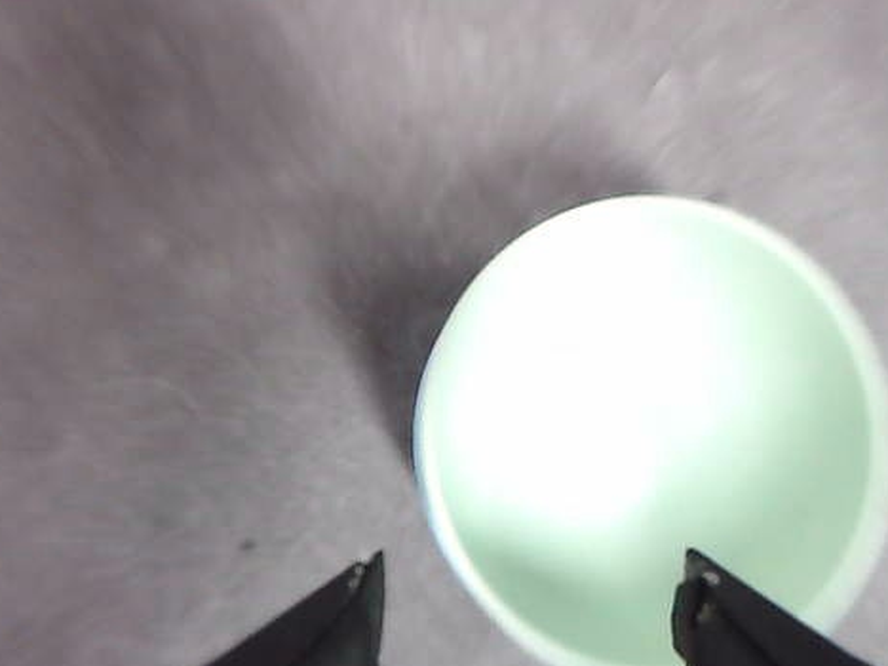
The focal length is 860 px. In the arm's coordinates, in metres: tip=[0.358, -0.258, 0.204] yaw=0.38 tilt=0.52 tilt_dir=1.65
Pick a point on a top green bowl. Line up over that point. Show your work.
Top green bowl: pixel (653, 434)
Where the gripper would land: (446, 562)
Error right in the picture ≈ 0.075 m
Error up in the picture ≈ 0.047 m
Picture right, in the arm's axes = (cos(yaw), sin(yaw)) = (cos(0.38), sin(0.38)) = (0.929, 0.371)
Picture up, in the arm's axes = (-sin(yaw), cos(yaw)) = (-0.371, 0.929)
Move = error right * picture right + error up * picture up = 0.075 * (0.929, 0.371) + 0.047 * (-0.371, 0.929) = (0.052, 0.071) m
New position = tip + move = (0.358, -0.258) + (0.052, 0.071) = (0.410, -0.187) m
Length of the move = sqrt(0.052^2 + 0.071^2) = 0.088 m
Lined up before the move (within 0.02 m)? 0.088 >= 0.02, so no
